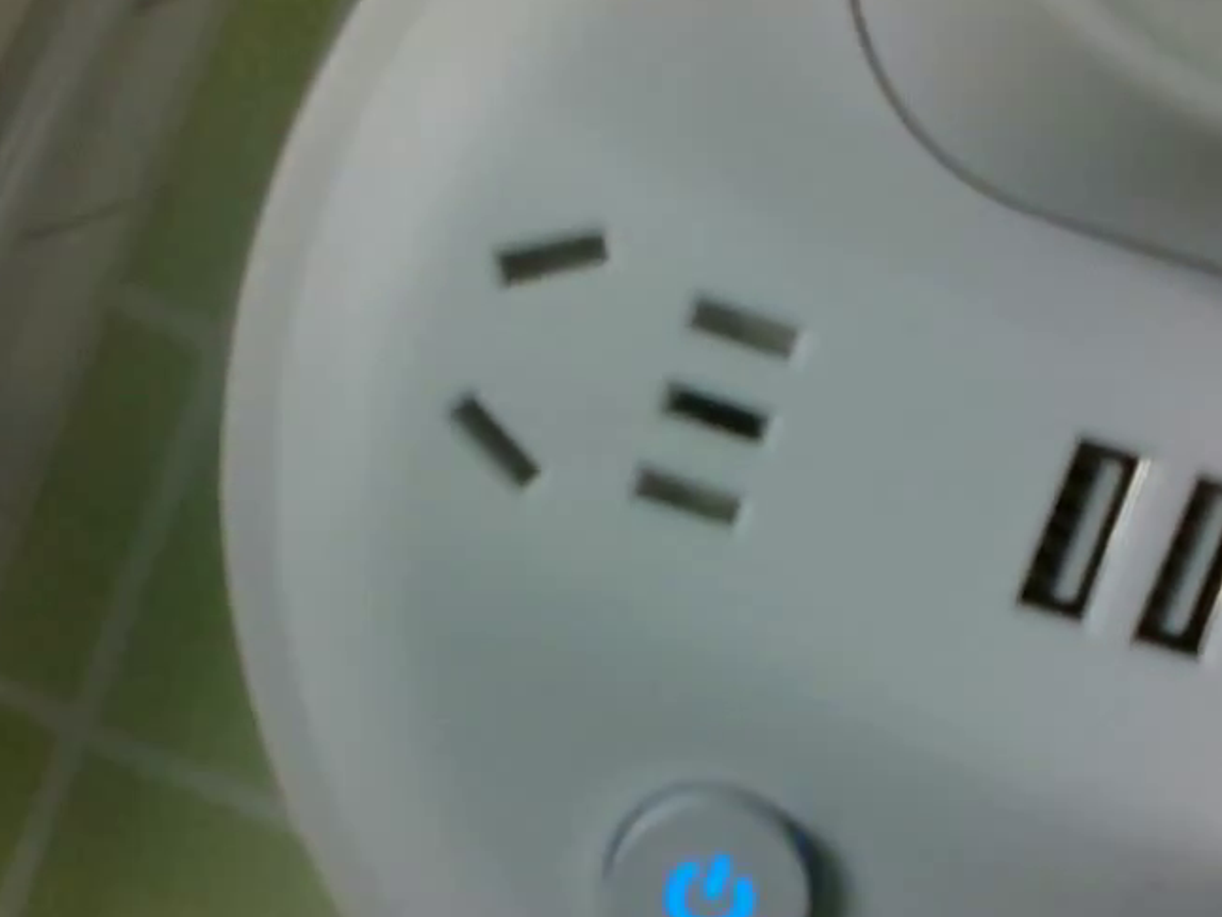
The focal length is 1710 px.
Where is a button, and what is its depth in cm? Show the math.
Pixel: (708, 883)
Opposite edges: (604, 887), (809, 887)
Apparent span = 809 - 604 = 205 px
Real span ~ 1.5 cm
Depth = focal length * real span / apparent span = 1710 * 1.5 / 205 = 12.5 cm
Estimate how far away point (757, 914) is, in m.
0.125
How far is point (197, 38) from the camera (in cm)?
14.3
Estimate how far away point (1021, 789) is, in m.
0.124
